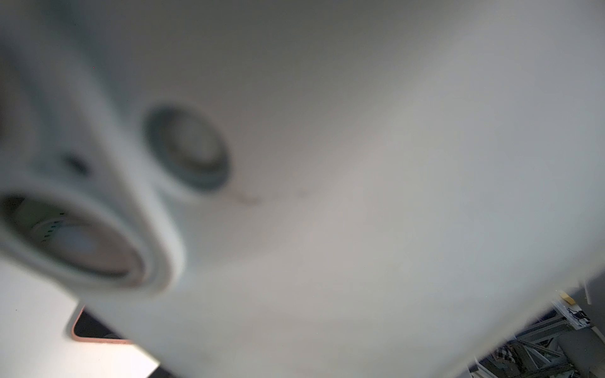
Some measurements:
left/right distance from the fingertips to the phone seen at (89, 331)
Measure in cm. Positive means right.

-24.6

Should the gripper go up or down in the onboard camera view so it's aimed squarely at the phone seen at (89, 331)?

down

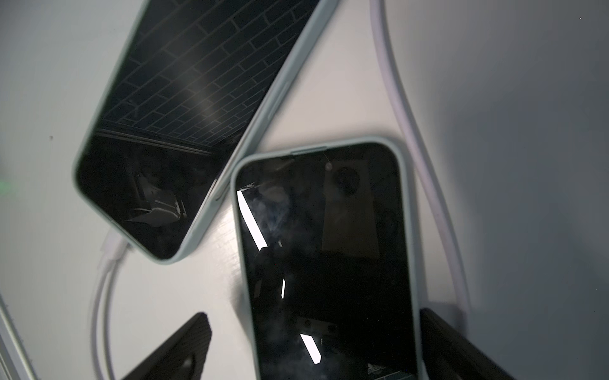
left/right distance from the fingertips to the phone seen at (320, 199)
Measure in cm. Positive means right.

0.5

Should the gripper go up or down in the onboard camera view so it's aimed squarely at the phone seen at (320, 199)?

up

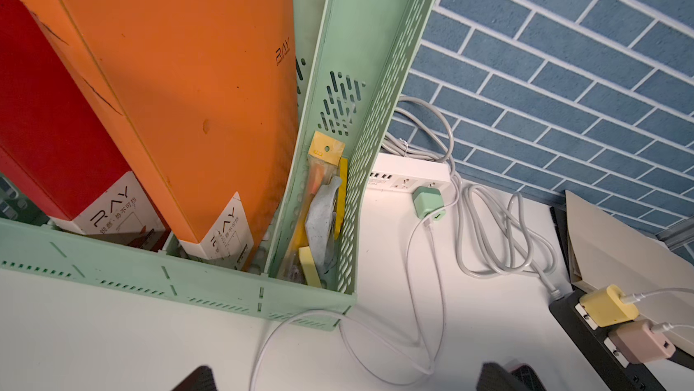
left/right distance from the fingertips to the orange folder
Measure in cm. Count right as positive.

-9.9

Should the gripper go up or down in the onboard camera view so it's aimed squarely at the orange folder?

up

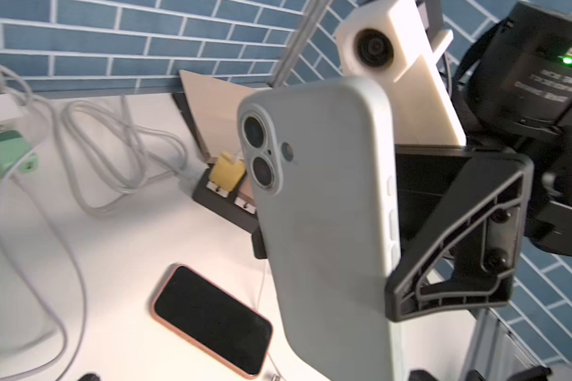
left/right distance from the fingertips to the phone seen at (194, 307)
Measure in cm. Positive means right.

-7.3

